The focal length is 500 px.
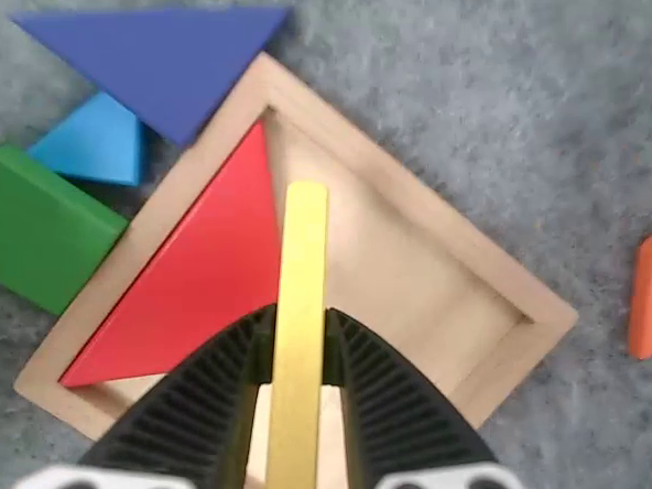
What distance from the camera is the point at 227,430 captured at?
0.087 metres

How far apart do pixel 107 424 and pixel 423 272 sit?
11.8cm

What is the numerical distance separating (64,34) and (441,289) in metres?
0.138

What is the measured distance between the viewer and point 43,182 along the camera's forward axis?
147mm

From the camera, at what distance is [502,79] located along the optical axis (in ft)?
0.523

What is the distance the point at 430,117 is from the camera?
16.0 centimetres

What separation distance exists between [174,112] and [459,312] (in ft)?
0.369

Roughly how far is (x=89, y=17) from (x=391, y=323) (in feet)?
0.429

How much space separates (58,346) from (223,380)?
0.304 ft

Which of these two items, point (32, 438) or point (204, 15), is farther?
point (32, 438)

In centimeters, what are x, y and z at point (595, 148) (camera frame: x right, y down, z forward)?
(8.9, -3.2, 16.4)

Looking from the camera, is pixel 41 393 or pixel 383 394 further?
pixel 41 393

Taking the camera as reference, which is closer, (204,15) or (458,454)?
(458,454)

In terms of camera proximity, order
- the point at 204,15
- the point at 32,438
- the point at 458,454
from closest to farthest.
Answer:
1. the point at 458,454
2. the point at 204,15
3. the point at 32,438

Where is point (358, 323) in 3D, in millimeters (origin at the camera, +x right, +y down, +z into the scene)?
(8, 19, 120)

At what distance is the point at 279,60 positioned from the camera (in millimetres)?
155

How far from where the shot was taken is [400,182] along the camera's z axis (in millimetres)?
158

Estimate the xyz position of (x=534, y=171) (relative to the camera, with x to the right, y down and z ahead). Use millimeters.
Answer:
(69, -24, 164)

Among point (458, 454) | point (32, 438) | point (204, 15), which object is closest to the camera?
point (458, 454)

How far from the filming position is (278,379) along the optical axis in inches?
4.30

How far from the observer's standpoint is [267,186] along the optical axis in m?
0.158

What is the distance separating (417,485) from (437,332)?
0.324 feet

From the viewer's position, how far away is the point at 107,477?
75mm
